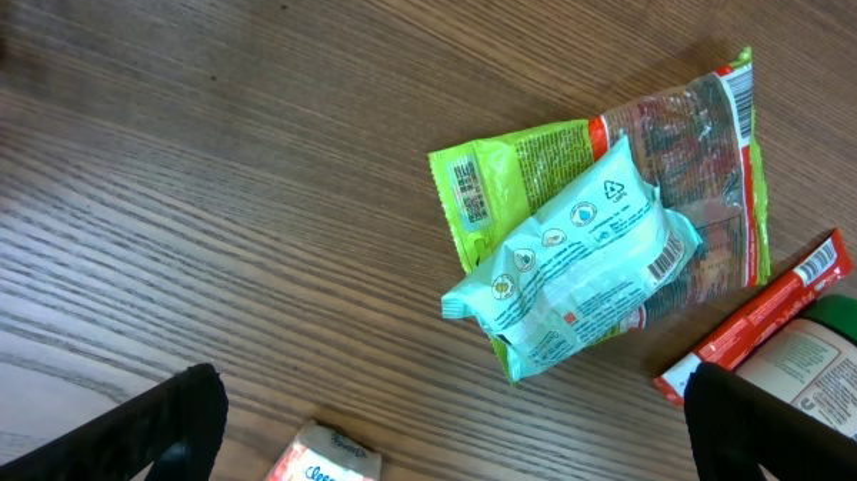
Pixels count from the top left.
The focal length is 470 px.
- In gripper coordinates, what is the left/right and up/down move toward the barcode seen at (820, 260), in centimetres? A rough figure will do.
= 23 right / 8 down
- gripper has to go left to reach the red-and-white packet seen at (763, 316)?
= Nope
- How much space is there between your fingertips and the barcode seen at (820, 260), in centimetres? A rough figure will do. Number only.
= 30
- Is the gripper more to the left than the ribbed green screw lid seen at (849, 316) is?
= Yep
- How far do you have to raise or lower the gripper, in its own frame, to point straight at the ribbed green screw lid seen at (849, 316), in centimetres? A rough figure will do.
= 10 down
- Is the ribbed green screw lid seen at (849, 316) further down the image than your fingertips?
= Nope
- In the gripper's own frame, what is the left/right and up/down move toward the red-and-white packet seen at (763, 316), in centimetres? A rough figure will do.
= 19 right / 11 down
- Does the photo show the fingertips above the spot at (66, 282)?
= Nope
